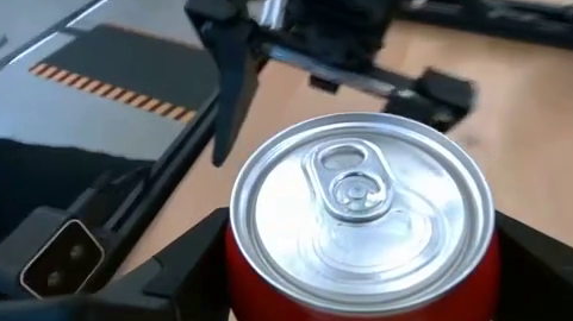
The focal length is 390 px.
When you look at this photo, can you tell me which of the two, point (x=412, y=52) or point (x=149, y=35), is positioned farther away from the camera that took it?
Point (x=149, y=35) is more distant.

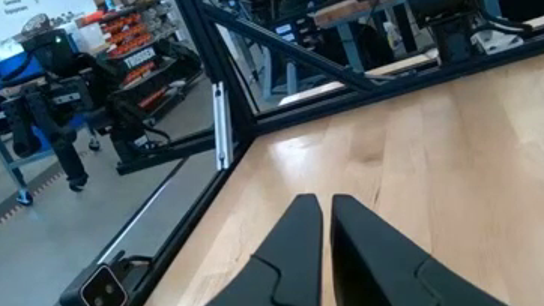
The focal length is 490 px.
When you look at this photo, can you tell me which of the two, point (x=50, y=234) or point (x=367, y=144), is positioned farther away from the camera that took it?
Point (x=50, y=234) is more distant.

